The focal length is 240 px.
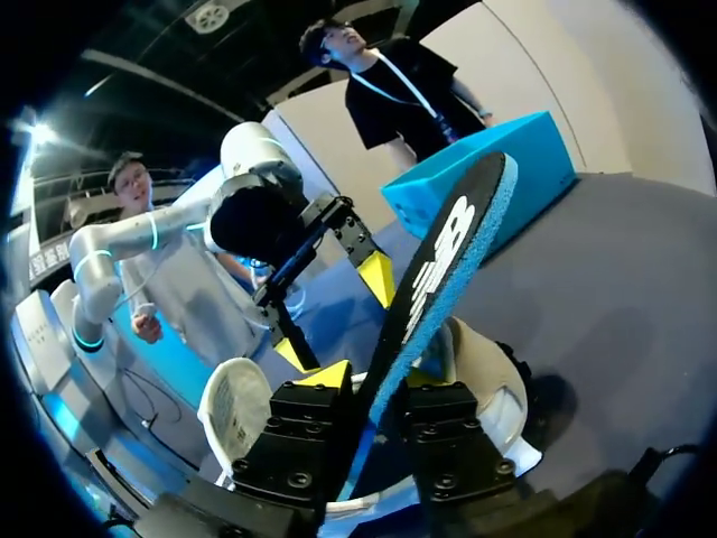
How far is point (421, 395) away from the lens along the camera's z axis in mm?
77

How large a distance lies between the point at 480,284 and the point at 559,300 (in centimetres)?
11.5

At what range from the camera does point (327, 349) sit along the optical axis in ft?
1.311

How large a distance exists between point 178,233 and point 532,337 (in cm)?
88.3

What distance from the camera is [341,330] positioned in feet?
1.400

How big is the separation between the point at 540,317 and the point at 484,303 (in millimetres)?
77

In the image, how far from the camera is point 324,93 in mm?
1475

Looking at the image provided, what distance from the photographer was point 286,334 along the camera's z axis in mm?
189

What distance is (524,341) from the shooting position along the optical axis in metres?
0.177

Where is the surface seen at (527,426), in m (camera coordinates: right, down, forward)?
(0.109, 0.108, 0.117)

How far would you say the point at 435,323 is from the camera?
2.55 inches

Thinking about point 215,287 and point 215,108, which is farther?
point 215,108

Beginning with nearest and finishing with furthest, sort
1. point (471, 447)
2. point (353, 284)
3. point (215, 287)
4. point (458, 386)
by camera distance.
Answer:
point (471, 447) → point (458, 386) → point (353, 284) → point (215, 287)

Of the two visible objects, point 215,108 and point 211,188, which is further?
point 215,108

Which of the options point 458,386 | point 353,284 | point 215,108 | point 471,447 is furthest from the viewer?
point 215,108

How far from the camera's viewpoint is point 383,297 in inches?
6.06

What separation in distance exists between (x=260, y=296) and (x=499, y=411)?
0.216m

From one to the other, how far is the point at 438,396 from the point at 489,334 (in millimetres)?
167

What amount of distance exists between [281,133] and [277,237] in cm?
178.1

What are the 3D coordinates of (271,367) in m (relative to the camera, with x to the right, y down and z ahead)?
(-0.233, 0.207, 0.469)

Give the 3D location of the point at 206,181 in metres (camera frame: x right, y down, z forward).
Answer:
(-1.320, -0.743, 1.400)

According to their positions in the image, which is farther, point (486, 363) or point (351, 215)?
point (351, 215)

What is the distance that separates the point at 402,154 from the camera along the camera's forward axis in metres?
1.770
